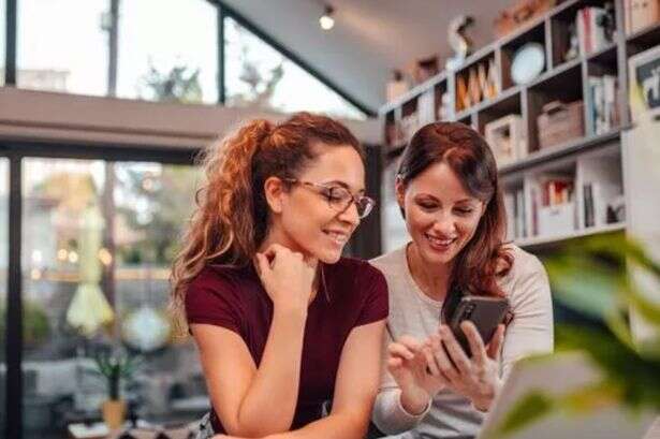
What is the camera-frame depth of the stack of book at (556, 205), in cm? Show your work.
Edge pixels: (553, 174), (553, 235)
True span across the line of sight: about 27.7 cm
Span in pixels = 235 - 174 = 61 px
Focal length: about 820 px
Distance from the camera = focal length * true span / span in pixels = 820 * 27.7 / 61 = 372.4 cm
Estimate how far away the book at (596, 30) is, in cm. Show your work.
Edge pixels: (591, 6), (591, 53)
True span across the line of sight: about 19.5 cm
Span in pixels = 53 - 6 = 47 px
Distance from the camera = focal length * true span / span in pixels = 820 * 19.5 / 47 = 340.2 cm
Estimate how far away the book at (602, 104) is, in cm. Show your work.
Edge pixels: (600, 75), (603, 132)
True span across the line of sight: about 23.2 cm
Span in pixels = sqrt((603 - 600)^2 + (132 - 75)^2) = 57 px
Distance from the camera = focal length * true span / span in pixels = 820 * 23.2 / 57 = 333.8 cm
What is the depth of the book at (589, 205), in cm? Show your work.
Edge pixels: (587, 183), (589, 227)
True span across the line of sight: about 18.4 cm
Span in pixels = sqrt((589 - 587)^2 + (227 - 183)^2) = 44 px
Distance from the camera = focal length * true span / span in pixels = 820 * 18.4 / 44 = 342.9 cm
